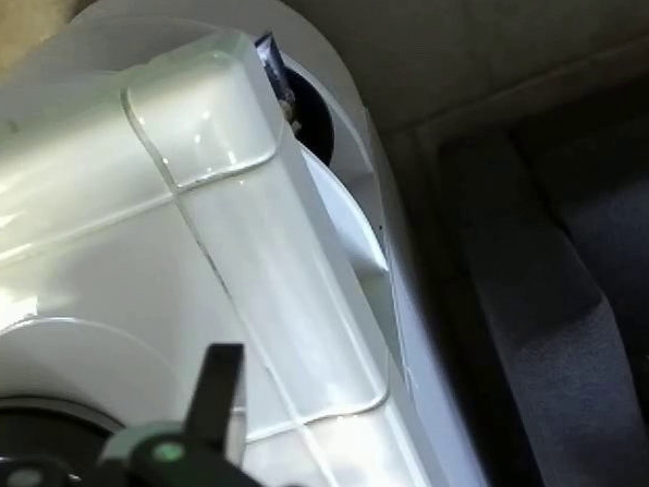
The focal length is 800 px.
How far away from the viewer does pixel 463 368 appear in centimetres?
120.7

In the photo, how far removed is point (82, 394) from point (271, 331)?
0.12 meters

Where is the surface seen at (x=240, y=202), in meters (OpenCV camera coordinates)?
(-0.041, -0.020, 0.384)

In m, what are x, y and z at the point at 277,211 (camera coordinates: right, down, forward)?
(-0.023, -0.015, 0.388)

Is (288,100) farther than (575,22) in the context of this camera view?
No

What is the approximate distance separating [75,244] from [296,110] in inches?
22.77

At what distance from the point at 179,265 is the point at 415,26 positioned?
985mm

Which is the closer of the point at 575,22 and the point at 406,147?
the point at 575,22

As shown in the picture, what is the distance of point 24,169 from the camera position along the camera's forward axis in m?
0.38

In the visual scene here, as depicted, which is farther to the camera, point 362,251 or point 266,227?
point 362,251

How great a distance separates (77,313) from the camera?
1.365 ft

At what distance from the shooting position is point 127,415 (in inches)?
17.60

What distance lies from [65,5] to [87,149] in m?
1.02

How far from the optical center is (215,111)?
36.1cm

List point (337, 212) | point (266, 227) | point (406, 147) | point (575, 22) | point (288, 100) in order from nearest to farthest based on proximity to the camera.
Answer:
point (266, 227)
point (337, 212)
point (288, 100)
point (575, 22)
point (406, 147)

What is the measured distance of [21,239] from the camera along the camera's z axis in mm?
395

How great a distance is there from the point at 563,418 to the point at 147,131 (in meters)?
0.62

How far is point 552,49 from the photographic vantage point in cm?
131.9

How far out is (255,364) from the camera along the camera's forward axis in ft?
1.42

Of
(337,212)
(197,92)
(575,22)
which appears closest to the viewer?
(197,92)

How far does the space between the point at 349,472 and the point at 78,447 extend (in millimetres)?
156

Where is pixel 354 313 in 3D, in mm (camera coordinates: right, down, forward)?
(16, 37, 424)

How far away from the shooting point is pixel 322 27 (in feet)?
4.26
